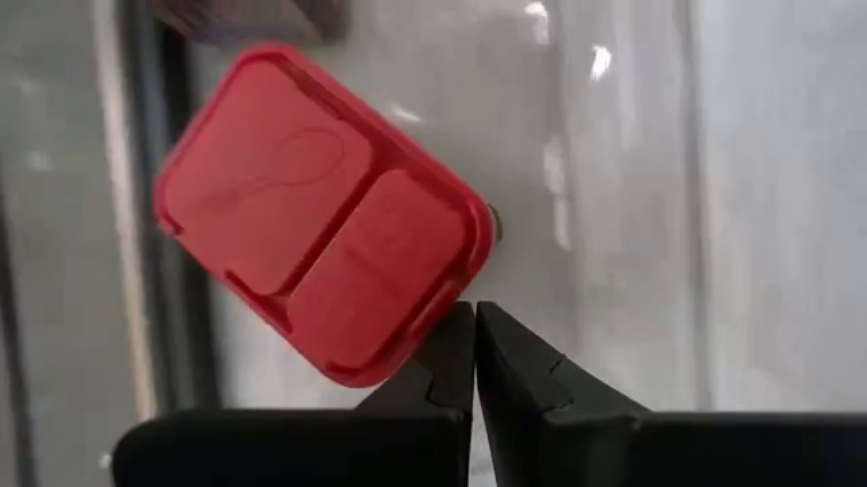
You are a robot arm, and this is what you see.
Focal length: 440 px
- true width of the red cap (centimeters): 5
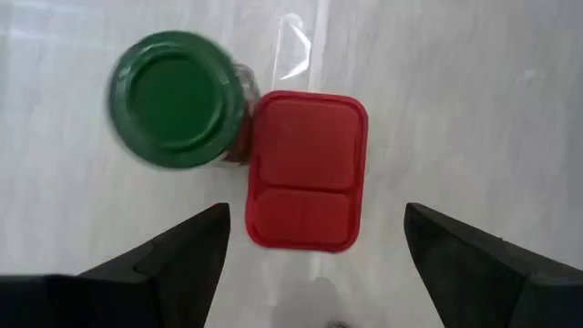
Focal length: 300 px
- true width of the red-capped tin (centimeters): 5
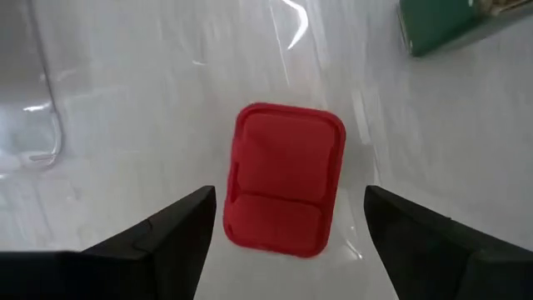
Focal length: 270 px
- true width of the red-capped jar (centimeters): 5
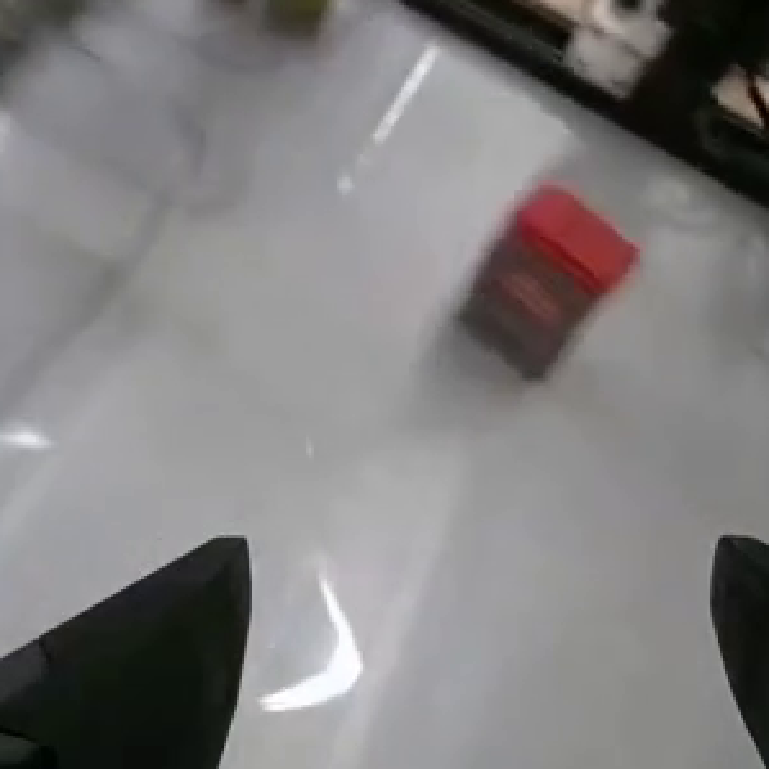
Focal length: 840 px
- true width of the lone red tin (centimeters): 6
